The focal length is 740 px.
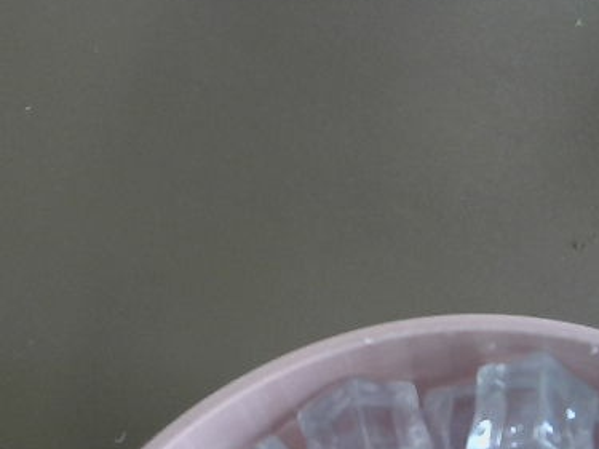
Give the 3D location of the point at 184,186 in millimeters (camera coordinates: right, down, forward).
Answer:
(-41, -14, 269)

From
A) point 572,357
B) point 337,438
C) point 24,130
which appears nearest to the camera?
point 572,357

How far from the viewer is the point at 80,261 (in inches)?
10.31

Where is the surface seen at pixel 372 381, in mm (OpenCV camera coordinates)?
(18, 38, 177)

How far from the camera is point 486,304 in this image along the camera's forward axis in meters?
0.256

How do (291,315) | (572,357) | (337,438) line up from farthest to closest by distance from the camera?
(291,315)
(337,438)
(572,357)

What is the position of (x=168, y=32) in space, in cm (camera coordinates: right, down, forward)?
(-5.0, -7.3, 28.7)

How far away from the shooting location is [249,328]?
10.01 inches

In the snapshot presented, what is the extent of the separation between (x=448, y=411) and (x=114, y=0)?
0.669 feet

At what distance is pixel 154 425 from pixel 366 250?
0.094m

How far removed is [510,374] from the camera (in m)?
0.168

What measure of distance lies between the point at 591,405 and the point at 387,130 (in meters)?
0.138

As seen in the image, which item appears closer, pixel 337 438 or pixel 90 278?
pixel 337 438

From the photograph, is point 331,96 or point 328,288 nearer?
point 328,288

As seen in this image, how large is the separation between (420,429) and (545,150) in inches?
5.29

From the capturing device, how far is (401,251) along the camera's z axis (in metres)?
0.261

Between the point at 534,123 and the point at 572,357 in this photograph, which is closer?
the point at 572,357

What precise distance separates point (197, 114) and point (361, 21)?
0.073 metres

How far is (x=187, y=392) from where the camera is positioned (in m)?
0.248

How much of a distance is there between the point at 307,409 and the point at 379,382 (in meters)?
0.020

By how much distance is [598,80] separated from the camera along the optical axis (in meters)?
0.280

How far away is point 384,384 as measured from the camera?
178mm

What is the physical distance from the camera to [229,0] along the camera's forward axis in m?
0.290
